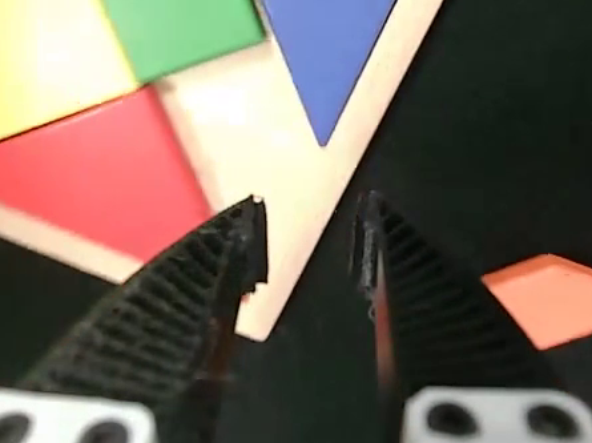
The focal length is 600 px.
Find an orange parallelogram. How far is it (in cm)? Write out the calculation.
Position in the image: (574, 298)
Endpoints: (565, 258), (589, 335)
Span in pixels = √((589 − 565)² + (335 − 258)²) = 81 px
Physical span ≈ 2.4 cm
Depth = focal length × physical span / span in pixels = 600 × 2.4 / 81 = 17.8 cm
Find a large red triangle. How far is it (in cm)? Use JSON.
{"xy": [89, 173], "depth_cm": 17.2}
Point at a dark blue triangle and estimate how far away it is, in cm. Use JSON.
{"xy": [314, 1], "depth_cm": 15.6}
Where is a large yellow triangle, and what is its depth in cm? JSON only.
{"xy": [15, 27], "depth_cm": 16.1}
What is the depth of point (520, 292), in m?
0.174
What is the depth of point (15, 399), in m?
0.077
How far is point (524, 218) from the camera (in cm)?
17.8
